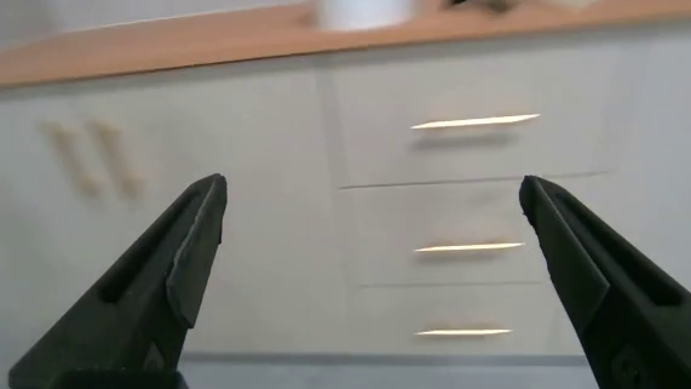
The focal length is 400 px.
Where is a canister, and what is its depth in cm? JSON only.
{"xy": [363, 0], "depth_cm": 50.6}
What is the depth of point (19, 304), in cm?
94.9
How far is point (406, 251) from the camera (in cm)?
74.1
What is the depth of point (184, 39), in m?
0.612
